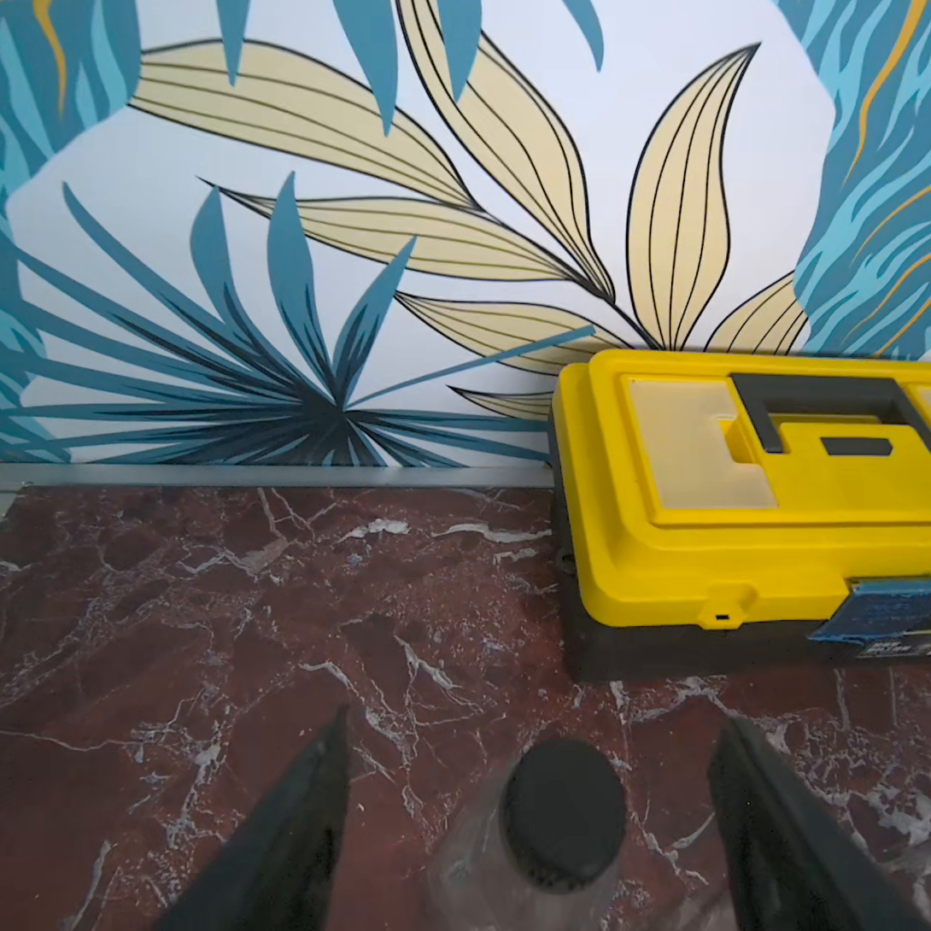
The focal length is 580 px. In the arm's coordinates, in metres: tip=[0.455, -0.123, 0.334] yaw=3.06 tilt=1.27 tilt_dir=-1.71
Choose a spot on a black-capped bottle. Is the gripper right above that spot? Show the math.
Black-capped bottle: pixel (564, 812)
Where the gripper would land: (491, 829)
Error right in the image: about 0.016 m
Error up in the image: about 0.003 m
Image right, in the arm's axes = (cos(yaw), sin(yaw)) = (cos(3.06), sin(3.06)) = (-0.997, 0.082)
Image up, in the arm's axes = (-sin(yaw), cos(yaw)) = (-0.082, -0.997)
Move = error right * image right + error up * image up = 0.016 * (-0.997, 0.082) + 0.003 * (-0.082, -0.997) = (-0.016, -0.002) m
Target = tip + move = (0.455, -0.123) + (-0.016, -0.002) = (0.439, -0.125) m
Distance to move = sqrt((-0.016)^2 + (-0.002)^2) = 0.016 m
Lined up (within 0.02 m)? 0.016 < 0.02, so yes
